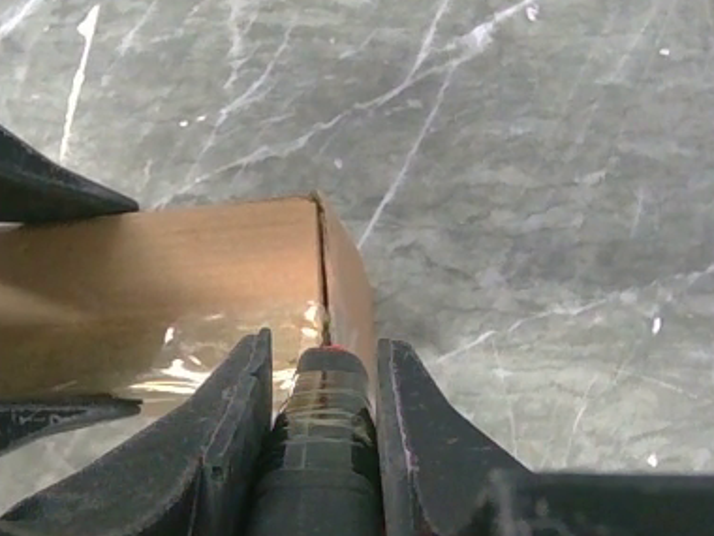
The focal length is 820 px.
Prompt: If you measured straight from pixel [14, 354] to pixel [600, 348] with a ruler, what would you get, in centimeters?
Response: 28.3 cm or so.

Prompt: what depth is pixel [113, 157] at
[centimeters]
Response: 46.7 cm from the camera.

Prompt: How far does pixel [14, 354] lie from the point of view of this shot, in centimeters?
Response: I'd say 25.0 cm.

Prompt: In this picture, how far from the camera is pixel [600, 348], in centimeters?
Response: Close to 41.6 cm.

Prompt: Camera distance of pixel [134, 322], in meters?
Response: 0.248 m.

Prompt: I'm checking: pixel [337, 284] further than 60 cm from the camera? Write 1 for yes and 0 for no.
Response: 0

